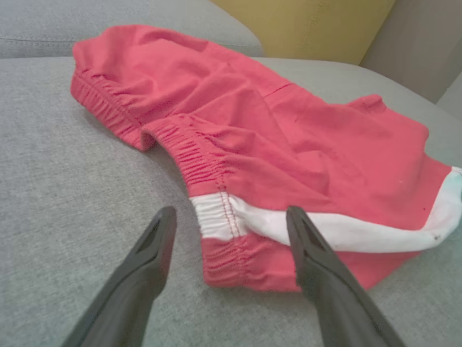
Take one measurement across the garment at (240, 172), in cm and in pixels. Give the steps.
Physical span: about 21.3 cm
Opposite edges: (113, 132), (444, 238)
Apparent span = sqrt((444 - 113)^2 + (238 - 132)^2) = 348 px
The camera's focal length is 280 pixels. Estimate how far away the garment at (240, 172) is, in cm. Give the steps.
Depth = focal length * physical span / apparent span = 280 * 21.3 / 348 = 17.1 cm
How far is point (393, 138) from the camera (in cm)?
25.8
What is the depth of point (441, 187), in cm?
23.6
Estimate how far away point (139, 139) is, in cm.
17.3
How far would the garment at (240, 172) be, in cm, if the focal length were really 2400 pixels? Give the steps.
Depth = focal length * physical span / apparent span = 2400 * 21.3 / 348 = 146.9 cm
